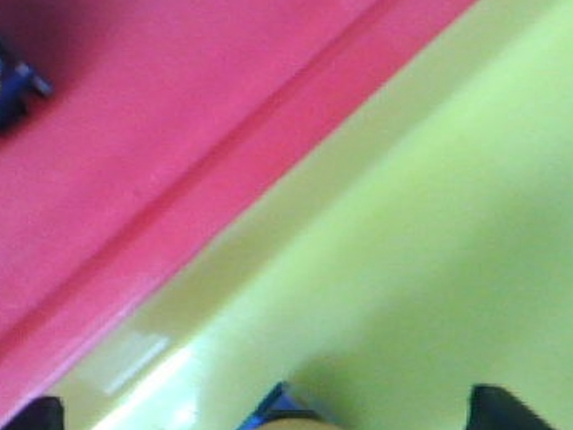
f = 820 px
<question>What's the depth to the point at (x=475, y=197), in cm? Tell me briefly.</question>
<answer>The point at (x=475, y=197) appears at a camera distance of 23 centimetres.</answer>
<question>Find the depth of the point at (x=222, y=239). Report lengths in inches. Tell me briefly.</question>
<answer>The camera is separated from the point at (x=222, y=239) by 8 inches.</answer>
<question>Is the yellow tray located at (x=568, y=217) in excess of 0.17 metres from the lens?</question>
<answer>yes</answer>
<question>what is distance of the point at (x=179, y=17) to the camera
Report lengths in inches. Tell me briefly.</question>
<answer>The camera sees the point at (x=179, y=17) at a depth of 10 inches.</answer>
